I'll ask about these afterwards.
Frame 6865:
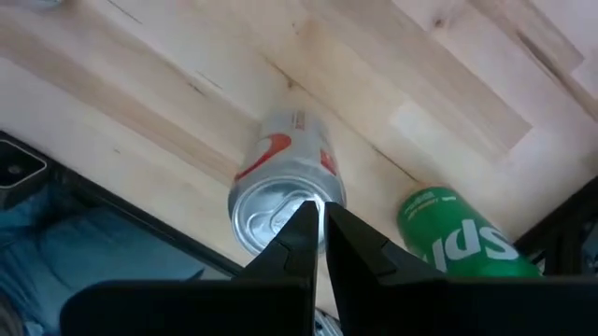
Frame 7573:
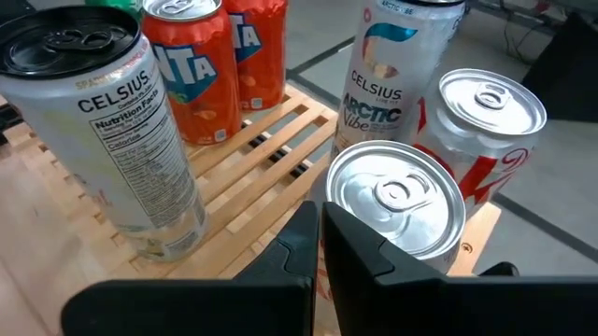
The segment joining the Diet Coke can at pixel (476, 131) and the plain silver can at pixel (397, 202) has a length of 2.7 inches.
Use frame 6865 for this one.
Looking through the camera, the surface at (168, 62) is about 9.4 inches away.
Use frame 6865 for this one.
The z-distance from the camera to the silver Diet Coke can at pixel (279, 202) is 5.8 inches.
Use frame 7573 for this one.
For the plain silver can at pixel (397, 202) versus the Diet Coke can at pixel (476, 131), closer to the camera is the plain silver can.
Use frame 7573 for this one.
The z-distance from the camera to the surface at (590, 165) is 65.6 inches.
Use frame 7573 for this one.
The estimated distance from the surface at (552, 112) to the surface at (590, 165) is 15.1 inches.
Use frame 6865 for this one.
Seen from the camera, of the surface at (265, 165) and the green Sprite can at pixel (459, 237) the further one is the green Sprite can at pixel (459, 237).
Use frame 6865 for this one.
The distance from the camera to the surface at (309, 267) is 2.5 inches.
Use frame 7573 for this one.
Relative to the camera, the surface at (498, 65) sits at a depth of 87.3 inches.
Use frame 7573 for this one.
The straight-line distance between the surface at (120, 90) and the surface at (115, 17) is 1.5 inches.
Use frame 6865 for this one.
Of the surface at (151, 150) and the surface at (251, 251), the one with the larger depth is the surface at (151, 150).
